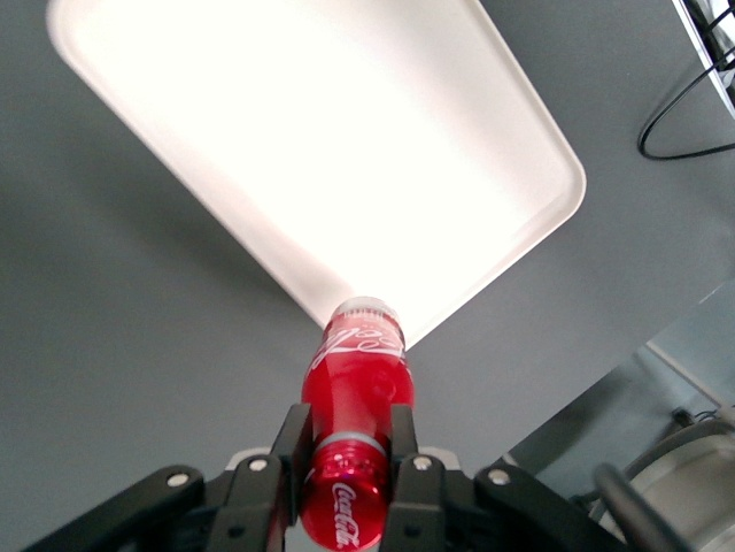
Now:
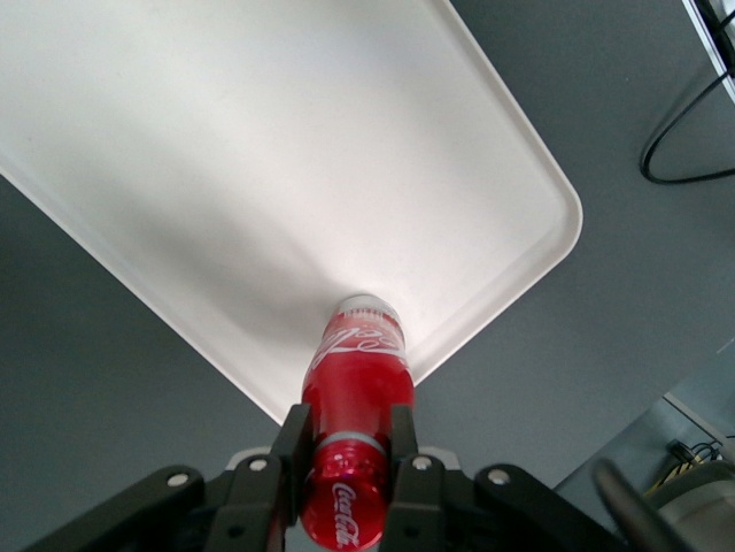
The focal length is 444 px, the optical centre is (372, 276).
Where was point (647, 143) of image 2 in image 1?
[643, 126]
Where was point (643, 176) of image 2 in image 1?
[640, 154]
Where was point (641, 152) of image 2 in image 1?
[639, 133]
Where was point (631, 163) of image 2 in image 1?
[630, 143]
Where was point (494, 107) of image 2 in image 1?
[518, 98]
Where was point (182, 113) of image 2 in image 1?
[276, 103]
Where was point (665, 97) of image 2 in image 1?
[660, 88]
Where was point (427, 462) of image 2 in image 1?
on the gripper
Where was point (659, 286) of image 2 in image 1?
[651, 246]
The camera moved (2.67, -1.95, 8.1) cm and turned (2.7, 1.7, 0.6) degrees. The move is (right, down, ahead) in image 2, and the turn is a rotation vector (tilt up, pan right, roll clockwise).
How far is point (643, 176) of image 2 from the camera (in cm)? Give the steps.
Match in image 1: (640, 154)
Lens distortion: small
Without the rotation = (640, 154) rotated by (-2.7, -1.7, -0.6) degrees = (618, 175)
Shift in x = 618 - 643 = -25 px
Pixels from centre = 618 - 372 = 246 px
Depth = (focal length * move right - pixels from centre * move ahead) / shift = (444 * 2.67 - 246 * 8.1) / (-25) = (1185.48 - 1992.6) / (-25) = -807.12 / (-25) = 32.3 cm
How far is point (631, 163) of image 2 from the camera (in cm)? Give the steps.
Match in image 1: (630, 143)
Lens distortion: small
Without the rotation = (630, 143) rotated by (-2.7, -1.7, -0.6) degrees = (608, 165)
Shift in x = 608 - 631 = -23 px
Pixels from centre = 608 - 372 = 236 px
Depth = (focal length * move right - pixels from centre * move ahead) / shift = (444 * 2.67 - 236 * 8.1) / (-23) = (1185.48 - 1911.6) / (-23) = -726.12 / (-23) = 31.6 cm
